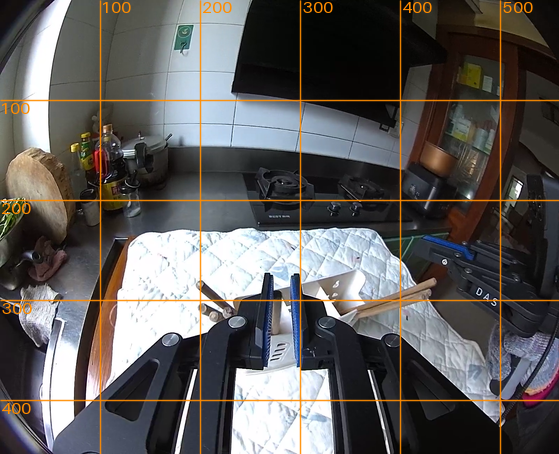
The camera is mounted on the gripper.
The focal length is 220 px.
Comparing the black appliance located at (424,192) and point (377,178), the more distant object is point (377,178).
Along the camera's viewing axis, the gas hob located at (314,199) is 85.1 cm out.
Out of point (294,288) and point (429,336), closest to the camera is point (294,288).
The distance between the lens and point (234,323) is 7.7 cm.
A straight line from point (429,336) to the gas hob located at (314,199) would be 64.2 cm long.
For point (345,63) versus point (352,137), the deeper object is point (352,137).
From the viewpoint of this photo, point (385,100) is 90.9 cm away.
